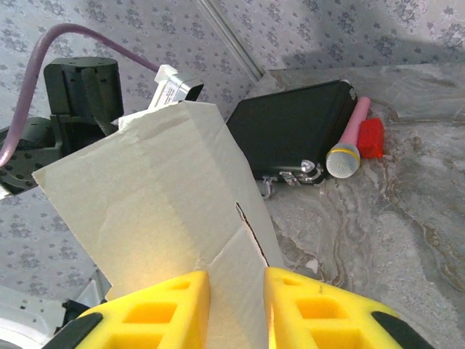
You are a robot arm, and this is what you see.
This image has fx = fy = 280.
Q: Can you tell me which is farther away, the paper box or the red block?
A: The red block lies farther out.
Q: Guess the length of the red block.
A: 6.5 cm or so.
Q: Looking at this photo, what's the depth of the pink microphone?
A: It's roughly 43.6 cm from the lens.
